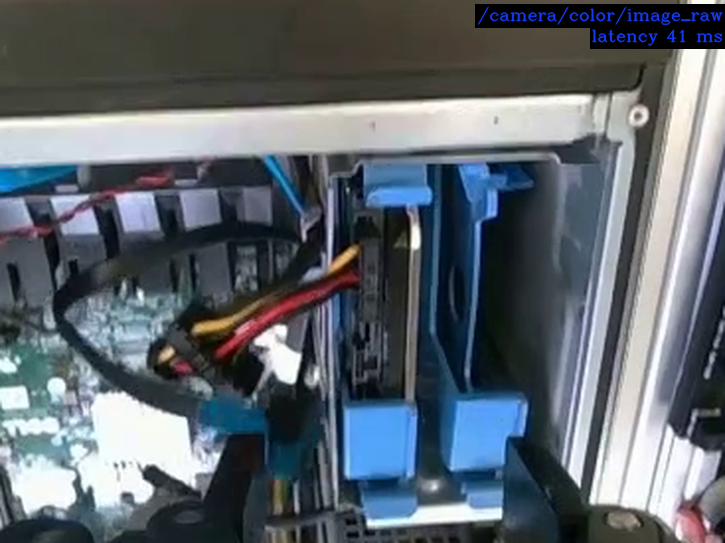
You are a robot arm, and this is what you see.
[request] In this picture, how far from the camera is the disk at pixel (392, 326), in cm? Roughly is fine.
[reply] 22 centimeters
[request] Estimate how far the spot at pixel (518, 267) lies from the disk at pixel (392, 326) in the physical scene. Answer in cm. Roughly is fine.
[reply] 7 centimeters
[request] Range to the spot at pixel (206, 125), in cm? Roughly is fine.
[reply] 17 centimeters
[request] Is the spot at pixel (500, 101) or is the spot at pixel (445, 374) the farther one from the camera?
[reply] the spot at pixel (445, 374)
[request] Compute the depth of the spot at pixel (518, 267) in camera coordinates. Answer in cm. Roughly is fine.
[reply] 27 centimeters
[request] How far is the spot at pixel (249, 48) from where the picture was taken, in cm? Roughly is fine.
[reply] 16 centimeters
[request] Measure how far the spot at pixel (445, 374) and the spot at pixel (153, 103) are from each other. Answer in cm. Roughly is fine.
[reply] 13 centimeters
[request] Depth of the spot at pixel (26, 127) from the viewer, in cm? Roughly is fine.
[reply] 16 centimeters
